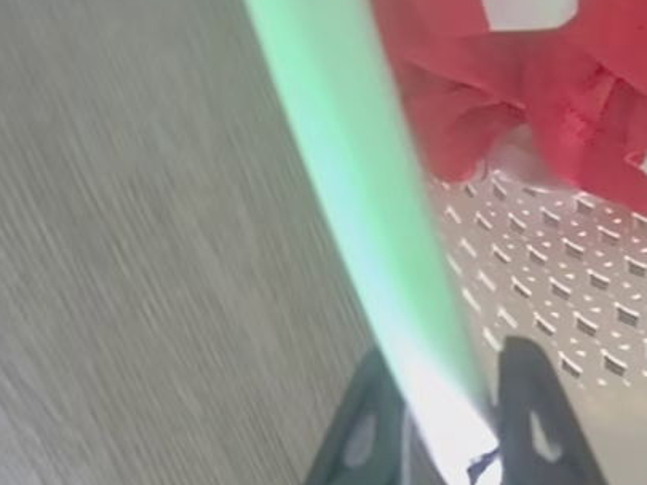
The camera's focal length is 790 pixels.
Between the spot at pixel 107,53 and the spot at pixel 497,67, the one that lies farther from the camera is the spot at pixel 107,53.
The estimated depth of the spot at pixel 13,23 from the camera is 354 mm.
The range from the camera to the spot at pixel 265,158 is 372 mm.
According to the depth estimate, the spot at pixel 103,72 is 359 mm from the camera.
